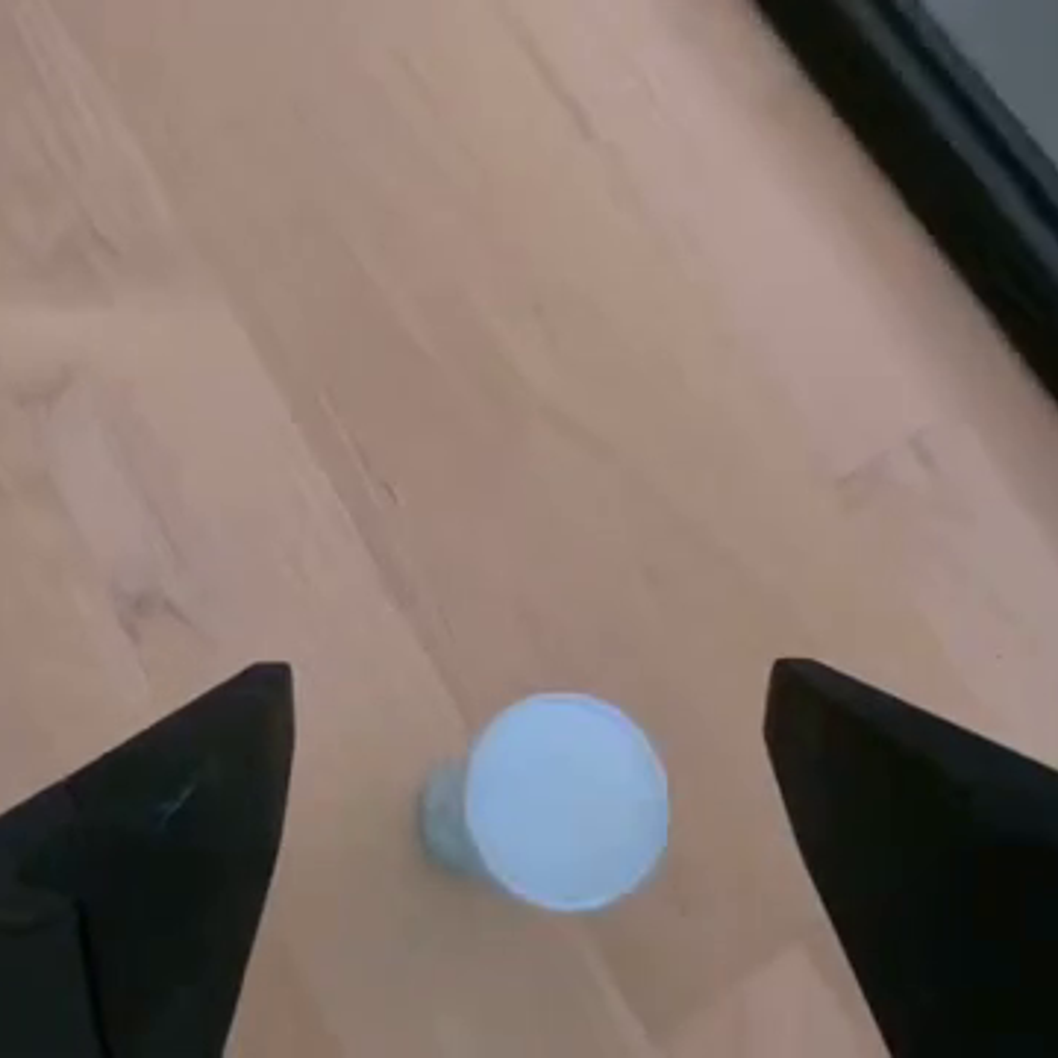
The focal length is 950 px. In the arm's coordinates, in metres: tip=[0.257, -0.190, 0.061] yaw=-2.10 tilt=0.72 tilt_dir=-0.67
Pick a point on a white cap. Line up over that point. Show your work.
White cap: at (565, 800)
Where the gripper would land: (525, 695)
Error right in the image ≈ 0.004 m
Error up in the image ≈ -0.011 m
Image right, in the arm's axes = (cos(yaw), sin(yaw)) = (cos(-2.10), sin(-2.10)) = (-0.505, -0.863)
Image up, in the arm's axes = (-sin(yaw), cos(yaw)) = (0.863, -0.505)
Move = error right × image right + error up × image up = 0.004 × (-0.505, -0.863) + (-0.011) × (0.863, -0.505) = (-0.012, 0.002) m
Goal = tip + move = (0.257, -0.190) + (-0.012, 0.002) = (0.245, -0.188) m
Distance to move = √((-0.012)² + 0.002²) = 0.012 m
Lined up to begin with (within 0.02 m)? 0.012 < 0.02, so yes
